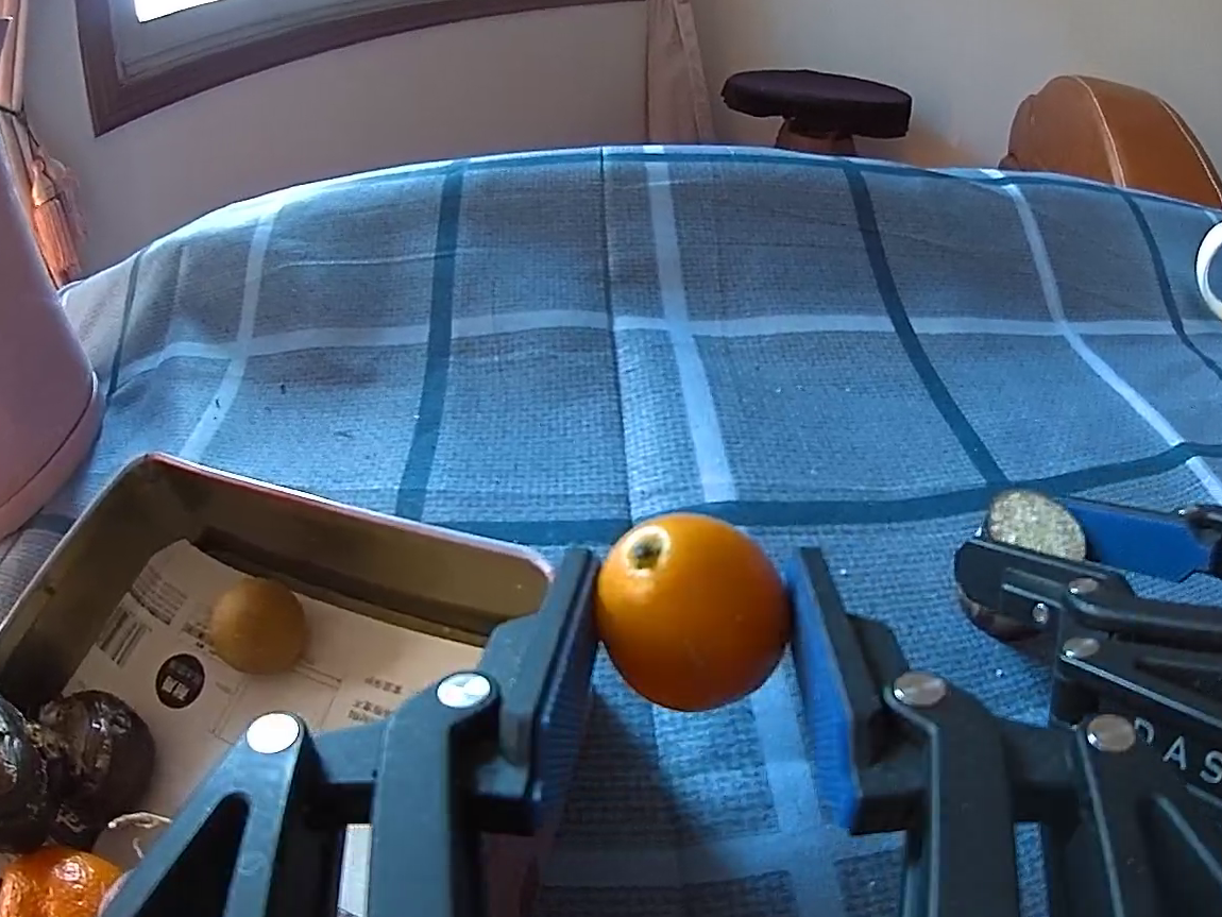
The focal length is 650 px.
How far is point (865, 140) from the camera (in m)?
2.098
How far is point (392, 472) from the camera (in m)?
0.211
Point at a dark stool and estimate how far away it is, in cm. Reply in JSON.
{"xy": [826, 108], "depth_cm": 174.7}
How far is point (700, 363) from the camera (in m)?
0.255
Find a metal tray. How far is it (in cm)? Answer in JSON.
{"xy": [406, 574], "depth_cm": 14.5}
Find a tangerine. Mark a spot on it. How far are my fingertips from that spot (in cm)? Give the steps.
Where the fingertips would meet: pixel (691, 571), depth ≈ 13.1 cm
Tangerine: pixel (690, 603), depth ≈ 9.8 cm
Ahead = object depth - fingertip depth = 9.8 - 13.1 = -3.3 cm
Right of the fingertips ≈ 0.0 cm
Down from the fingertips ≈ -0.4 cm
Distance = √(ahead² + right² + down²) = √((-3.3)² + 0.0² + (-0.4)²) = 3.3 cm
